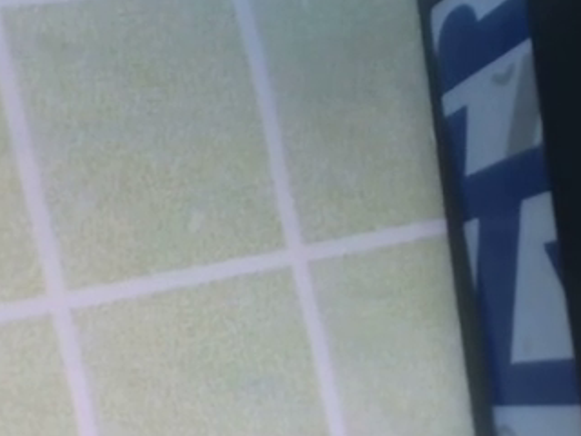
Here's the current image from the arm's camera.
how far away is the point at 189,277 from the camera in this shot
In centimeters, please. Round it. The point at 189,277 has a depth from the camera of 18 cm.
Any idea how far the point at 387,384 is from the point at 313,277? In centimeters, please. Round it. The 3D distance between the point at 387,384 and the point at 313,277 comes to 2 cm.
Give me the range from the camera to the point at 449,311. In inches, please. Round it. The camera sees the point at 449,311 at a depth of 8 in.
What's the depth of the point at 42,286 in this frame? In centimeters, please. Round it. The estimated depth of the point at 42,286 from the camera is 17 cm.
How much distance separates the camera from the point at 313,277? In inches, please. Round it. From the lens, the point at 313,277 is about 7 in away.
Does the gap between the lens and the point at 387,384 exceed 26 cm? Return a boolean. false
